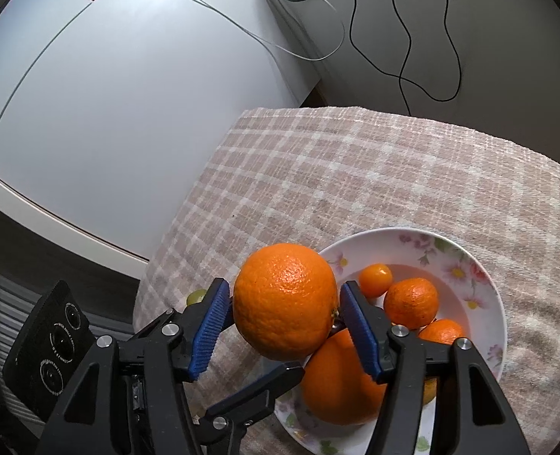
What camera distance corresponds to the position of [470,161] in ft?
0.532

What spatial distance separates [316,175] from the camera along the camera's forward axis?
254mm

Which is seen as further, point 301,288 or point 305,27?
point 305,27

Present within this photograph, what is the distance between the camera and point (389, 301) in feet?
0.432

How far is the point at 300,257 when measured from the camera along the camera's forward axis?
122 mm

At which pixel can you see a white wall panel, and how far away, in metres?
(128, 97), 0.279 metres

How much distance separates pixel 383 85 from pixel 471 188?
1.344ft

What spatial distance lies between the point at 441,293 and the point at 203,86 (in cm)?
46.3

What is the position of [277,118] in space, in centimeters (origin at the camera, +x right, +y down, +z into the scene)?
(-0.4, -17.1, 34.2)

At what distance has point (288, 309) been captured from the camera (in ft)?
0.351

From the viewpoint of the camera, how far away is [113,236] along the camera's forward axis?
0.340 meters

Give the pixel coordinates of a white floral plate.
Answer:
(483, 273)

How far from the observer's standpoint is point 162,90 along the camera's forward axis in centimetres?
31.4

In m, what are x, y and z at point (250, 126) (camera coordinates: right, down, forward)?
(-0.050, -0.173, 0.374)

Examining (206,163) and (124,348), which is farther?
(206,163)

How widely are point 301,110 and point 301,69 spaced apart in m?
0.295

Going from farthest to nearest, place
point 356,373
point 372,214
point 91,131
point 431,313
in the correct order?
point 91,131, point 372,214, point 431,313, point 356,373

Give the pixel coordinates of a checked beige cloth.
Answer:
[357, 182]

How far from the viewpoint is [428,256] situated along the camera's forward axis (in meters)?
0.140

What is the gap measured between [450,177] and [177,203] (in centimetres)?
42.9
